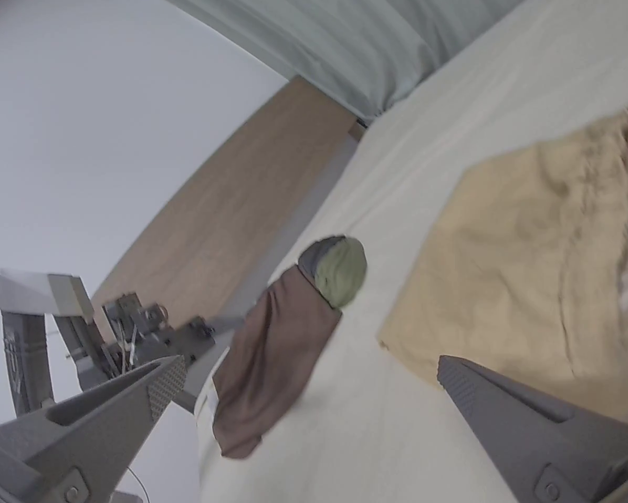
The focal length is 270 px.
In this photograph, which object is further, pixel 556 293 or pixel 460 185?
pixel 460 185

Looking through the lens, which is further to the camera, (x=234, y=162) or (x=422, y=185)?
(x=234, y=162)

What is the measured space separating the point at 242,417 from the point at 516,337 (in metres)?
0.425

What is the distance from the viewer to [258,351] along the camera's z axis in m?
0.478

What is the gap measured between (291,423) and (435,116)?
707mm

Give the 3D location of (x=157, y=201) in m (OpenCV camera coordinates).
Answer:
(-0.603, -0.182, 0.948)

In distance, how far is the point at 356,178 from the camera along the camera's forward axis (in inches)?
34.08

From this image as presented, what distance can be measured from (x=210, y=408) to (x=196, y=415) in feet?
0.699

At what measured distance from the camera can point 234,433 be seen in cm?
39.8

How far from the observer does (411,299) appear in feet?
0.840

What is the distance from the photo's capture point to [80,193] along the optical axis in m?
0.834

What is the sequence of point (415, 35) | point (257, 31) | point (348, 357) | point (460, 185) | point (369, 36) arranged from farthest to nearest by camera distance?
point (257, 31) → point (369, 36) → point (415, 35) → point (348, 357) → point (460, 185)

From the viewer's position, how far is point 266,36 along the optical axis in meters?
1.085

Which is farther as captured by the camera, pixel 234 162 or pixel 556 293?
pixel 234 162

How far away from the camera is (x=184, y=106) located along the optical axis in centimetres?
103.6

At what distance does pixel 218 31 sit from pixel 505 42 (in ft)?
4.483

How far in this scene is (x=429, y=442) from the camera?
0.612 feet

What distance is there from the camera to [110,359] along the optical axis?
12.89 inches

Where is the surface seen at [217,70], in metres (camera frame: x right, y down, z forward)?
(-0.477, -0.880, 1.120)

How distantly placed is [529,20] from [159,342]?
97.6 cm

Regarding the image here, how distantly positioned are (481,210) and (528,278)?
0.343 feet

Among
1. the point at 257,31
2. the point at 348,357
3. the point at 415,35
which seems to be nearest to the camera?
the point at 348,357

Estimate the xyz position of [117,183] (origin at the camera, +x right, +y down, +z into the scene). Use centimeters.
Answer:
(-76.7, -25.1, 89.7)
